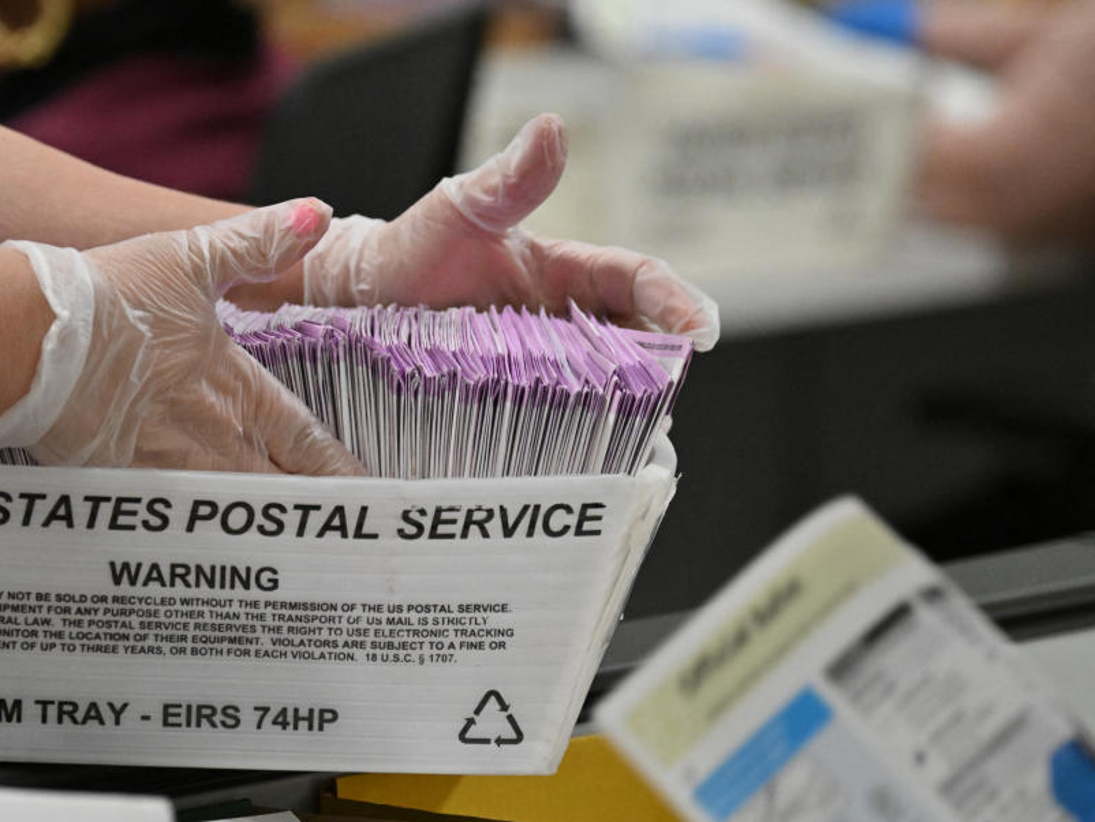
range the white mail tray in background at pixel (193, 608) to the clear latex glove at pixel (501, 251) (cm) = 18.5
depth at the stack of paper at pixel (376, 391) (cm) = 73.9
